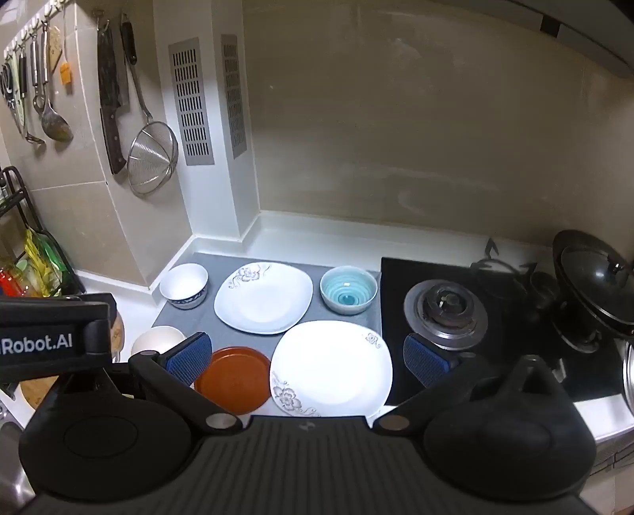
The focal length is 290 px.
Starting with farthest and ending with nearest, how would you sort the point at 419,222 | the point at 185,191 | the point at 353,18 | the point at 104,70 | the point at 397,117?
the point at 419,222
the point at 185,191
the point at 397,117
the point at 353,18
the point at 104,70

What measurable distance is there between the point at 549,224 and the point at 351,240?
0.626 metres

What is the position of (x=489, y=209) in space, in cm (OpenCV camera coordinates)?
(49.8, -15.8, 69.5)

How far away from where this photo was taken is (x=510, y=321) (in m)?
0.575

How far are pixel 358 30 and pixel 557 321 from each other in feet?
2.769

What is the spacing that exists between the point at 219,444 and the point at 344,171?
74.6 cm

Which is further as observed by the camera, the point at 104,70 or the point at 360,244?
the point at 360,244

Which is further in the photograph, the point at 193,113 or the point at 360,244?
the point at 360,244

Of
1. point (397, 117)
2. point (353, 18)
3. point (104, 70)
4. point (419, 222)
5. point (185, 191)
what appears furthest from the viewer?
point (419, 222)

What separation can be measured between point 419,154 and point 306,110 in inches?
11.57

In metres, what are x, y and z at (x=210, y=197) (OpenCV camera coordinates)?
(-0.245, -0.173, 0.694)

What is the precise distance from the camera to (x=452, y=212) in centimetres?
73.2

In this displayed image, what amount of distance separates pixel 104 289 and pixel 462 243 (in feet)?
3.297

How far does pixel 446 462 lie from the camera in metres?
0.042

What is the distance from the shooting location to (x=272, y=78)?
0.602 metres

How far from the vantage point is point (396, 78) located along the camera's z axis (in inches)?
21.66

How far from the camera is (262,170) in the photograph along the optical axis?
77.3 cm

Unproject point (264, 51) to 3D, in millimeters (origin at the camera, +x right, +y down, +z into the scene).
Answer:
(-105, -510, 559)

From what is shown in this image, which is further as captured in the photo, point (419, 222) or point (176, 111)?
point (419, 222)

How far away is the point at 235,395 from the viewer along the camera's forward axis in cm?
46.8

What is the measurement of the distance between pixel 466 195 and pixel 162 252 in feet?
2.590

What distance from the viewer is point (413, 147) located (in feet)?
2.130

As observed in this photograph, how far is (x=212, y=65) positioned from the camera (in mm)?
476
